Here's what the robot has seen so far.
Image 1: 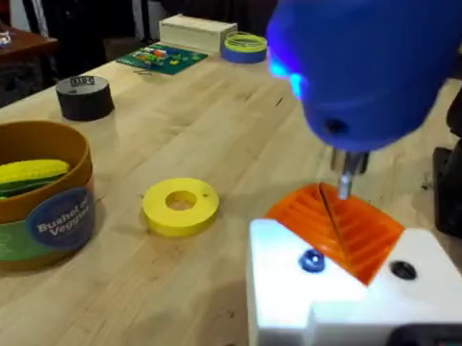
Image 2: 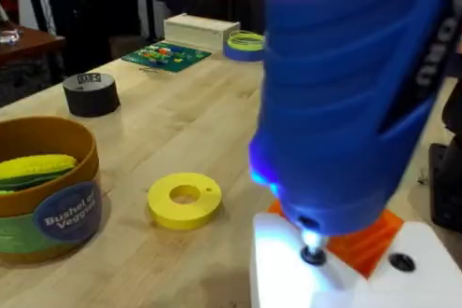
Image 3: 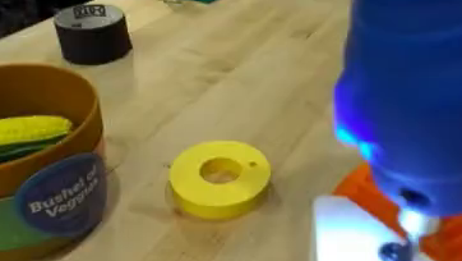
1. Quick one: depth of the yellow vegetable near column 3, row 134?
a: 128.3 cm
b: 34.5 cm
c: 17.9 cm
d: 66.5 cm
b: 34.5 cm
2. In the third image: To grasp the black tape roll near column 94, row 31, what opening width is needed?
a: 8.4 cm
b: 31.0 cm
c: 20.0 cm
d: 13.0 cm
a: 8.4 cm
